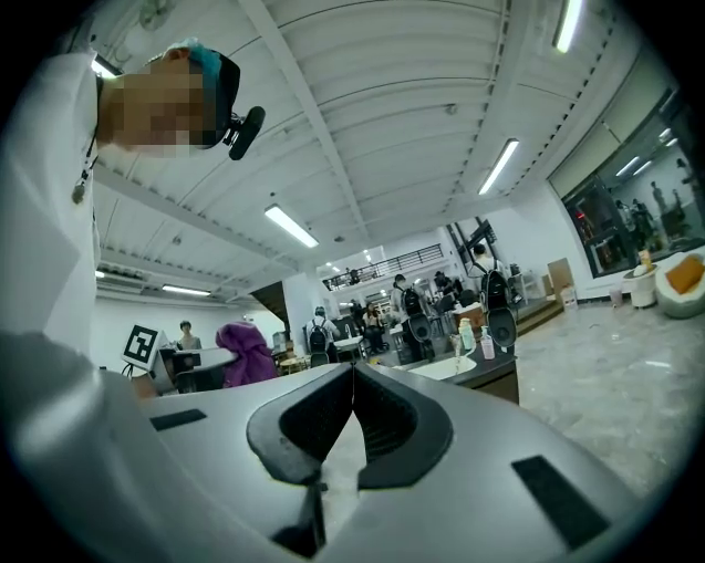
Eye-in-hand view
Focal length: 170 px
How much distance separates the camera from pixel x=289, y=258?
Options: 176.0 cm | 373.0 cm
373.0 cm
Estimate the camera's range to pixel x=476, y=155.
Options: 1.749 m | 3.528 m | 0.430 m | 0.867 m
1.749 m
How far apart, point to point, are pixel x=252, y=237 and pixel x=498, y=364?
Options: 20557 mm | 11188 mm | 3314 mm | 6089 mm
3314 mm
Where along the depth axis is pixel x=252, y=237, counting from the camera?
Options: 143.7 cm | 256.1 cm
256.1 cm
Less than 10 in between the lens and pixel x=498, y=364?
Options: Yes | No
No
